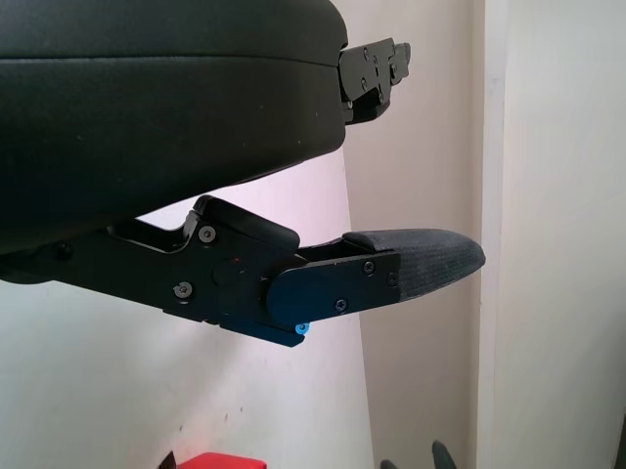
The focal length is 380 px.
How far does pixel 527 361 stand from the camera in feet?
2.438

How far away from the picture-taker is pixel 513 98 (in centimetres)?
59.6

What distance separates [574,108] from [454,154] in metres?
0.225

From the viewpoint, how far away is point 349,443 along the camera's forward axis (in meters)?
0.555

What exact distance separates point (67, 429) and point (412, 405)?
0.622m

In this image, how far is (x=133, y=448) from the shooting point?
0.191m

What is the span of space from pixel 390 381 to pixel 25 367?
1.989ft

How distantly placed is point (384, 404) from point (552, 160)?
49.9cm

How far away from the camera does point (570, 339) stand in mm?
718

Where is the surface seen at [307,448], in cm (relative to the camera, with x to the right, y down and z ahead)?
(-0.5, 22.9, 40.0)

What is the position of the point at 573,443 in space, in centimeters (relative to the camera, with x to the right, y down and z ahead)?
(54.2, 44.1, 79.0)

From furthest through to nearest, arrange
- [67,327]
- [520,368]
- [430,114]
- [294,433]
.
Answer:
[520,368] → [430,114] → [294,433] → [67,327]

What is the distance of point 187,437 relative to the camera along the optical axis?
227 millimetres

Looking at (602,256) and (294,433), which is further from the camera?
(602,256)

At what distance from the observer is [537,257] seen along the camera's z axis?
675 mm

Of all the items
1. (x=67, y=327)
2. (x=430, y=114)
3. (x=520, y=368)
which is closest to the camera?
(x=67, y=327)

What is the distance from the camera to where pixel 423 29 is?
0.514 meters

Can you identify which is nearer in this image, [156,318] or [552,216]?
[156,318]

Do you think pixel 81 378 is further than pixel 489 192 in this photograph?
No

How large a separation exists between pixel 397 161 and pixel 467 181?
0.104 metres

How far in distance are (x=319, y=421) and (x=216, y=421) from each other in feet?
0.710

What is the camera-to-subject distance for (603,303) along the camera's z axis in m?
0.688

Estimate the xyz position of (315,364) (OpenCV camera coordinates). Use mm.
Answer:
(3, 150, 430)
